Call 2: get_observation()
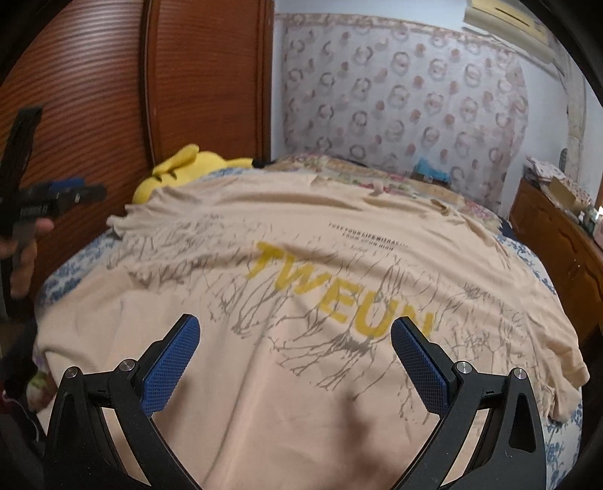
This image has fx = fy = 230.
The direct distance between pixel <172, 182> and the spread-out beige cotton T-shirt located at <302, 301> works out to 0.689 m.
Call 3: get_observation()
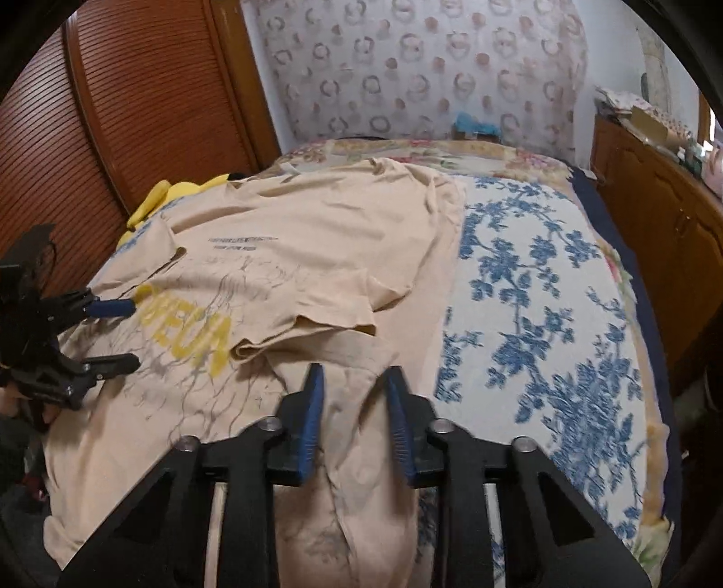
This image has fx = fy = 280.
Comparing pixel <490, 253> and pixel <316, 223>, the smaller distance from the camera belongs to pixel <490, 253>.
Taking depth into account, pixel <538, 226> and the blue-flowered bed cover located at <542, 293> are 0.085 m apart.
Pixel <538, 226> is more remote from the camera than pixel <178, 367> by 0.037 m.
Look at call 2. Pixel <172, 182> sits 0.672 m from the camera.
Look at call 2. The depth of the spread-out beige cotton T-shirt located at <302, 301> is 0.188 m.
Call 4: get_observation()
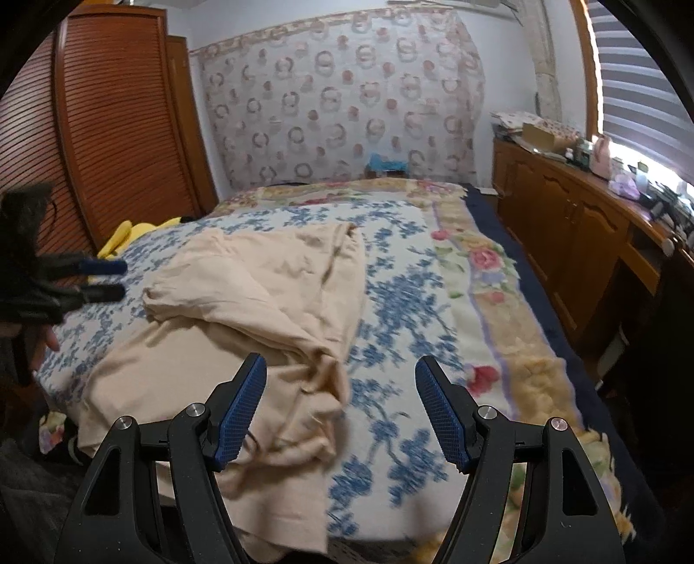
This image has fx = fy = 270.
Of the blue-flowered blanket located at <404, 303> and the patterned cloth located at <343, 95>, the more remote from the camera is the patterned cloth.
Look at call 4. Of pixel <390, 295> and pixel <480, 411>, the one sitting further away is pixel <390, 295>.
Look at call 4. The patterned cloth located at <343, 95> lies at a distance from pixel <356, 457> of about 2.233 m.
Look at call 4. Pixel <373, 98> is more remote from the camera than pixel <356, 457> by 1.536 m.
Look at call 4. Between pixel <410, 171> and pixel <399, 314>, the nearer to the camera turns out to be pixel <399, 314>.
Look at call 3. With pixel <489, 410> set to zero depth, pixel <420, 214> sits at 0.112 m.
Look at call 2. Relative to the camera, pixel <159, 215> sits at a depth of 0.294 m.
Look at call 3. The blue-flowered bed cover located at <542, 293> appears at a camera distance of 0.157 m.
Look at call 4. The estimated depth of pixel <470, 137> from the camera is 1.691 m.
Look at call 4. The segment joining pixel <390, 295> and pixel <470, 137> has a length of 2.107 m.
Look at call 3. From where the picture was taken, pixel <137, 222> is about 0.674 m away.
